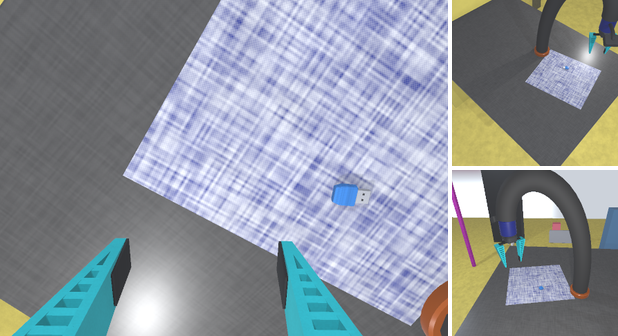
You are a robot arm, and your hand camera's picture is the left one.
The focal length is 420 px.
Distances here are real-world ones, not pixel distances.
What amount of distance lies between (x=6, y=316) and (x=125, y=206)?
131.4 cm

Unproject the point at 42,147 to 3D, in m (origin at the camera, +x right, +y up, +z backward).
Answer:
(-0.146, 0.016, -0.343)

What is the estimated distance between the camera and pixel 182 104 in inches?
13.01

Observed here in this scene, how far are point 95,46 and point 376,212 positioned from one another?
269 mm

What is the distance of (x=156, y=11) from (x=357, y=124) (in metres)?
0.178

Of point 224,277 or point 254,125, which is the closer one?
point 254,125

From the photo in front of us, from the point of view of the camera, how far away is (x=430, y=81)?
32.6cm

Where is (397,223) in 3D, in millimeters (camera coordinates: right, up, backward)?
(155, -49, -370)

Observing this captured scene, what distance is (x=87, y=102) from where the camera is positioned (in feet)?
1.082

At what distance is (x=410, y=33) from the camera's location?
12.31 inches

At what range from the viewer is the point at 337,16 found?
308mm

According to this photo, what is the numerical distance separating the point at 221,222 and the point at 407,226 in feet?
0.545

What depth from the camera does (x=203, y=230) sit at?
0.371 metres

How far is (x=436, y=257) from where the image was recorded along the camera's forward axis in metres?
0.383

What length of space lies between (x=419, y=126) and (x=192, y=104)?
18.5 centimetres

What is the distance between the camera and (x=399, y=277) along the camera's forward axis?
0.391 metres

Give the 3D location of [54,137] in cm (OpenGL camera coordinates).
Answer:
(-13.5, 2.5, -34.0)

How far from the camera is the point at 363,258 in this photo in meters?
0.383

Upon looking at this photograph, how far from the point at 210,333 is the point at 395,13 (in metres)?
0.327
